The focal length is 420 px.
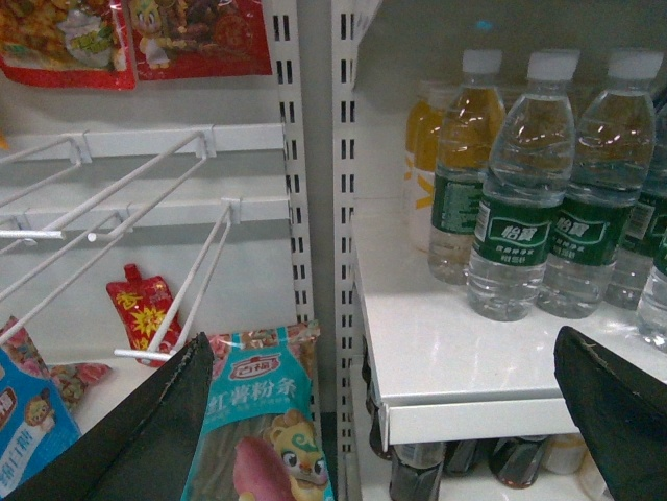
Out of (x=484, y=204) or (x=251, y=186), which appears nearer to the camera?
(x=484, y=204)

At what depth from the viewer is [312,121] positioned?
561mm

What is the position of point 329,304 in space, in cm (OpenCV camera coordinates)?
(-2.5, 7.2, 71.1)

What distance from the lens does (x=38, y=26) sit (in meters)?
0.421

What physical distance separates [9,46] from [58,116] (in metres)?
0.081

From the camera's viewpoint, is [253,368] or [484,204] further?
[253,368]

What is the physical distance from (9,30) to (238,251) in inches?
13.76

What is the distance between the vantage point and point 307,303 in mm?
693

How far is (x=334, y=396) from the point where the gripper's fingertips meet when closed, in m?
0.757

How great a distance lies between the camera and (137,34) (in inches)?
17.09

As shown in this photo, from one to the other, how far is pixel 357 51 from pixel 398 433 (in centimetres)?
42.8

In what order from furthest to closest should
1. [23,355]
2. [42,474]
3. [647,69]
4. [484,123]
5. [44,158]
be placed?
[44,158]
[23,355]
[484,123]
[647,69]
[42,474]

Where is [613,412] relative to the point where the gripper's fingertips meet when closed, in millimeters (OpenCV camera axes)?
(45, 7, -18)

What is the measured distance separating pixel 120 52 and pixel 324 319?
1.560 ft

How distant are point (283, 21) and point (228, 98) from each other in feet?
0.365

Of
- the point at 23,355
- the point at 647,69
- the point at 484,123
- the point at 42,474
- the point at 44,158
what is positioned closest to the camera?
the point at 42,474

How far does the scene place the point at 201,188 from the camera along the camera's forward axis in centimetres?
56.0

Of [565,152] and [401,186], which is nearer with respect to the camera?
[565,152]

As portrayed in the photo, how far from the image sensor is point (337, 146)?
1.846 feet

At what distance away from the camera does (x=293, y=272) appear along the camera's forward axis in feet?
2.179

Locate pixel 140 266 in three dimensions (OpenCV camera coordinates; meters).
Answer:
(-0.304, 0.008, 0.619)

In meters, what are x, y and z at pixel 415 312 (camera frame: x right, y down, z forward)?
(0.069, 0.050, 0.410)

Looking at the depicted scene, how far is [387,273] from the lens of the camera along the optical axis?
47.1 cm

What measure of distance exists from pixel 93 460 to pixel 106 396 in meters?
0.667

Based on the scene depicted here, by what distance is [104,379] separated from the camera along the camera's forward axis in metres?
0.653

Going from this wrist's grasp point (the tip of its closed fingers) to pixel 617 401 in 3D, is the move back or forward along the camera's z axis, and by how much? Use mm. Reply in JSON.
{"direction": "back", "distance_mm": 19}

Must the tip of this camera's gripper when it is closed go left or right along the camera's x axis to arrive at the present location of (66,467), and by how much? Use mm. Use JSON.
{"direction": "left", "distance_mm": 51}
